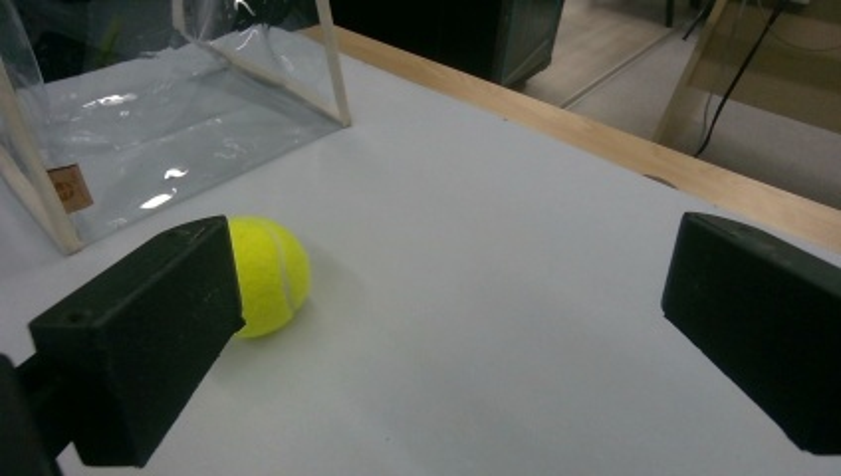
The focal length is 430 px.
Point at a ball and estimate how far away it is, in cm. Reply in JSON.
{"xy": [270, 274], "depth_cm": 21.5}
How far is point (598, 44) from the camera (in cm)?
241.2
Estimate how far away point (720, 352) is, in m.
0.077
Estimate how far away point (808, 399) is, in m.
0.064
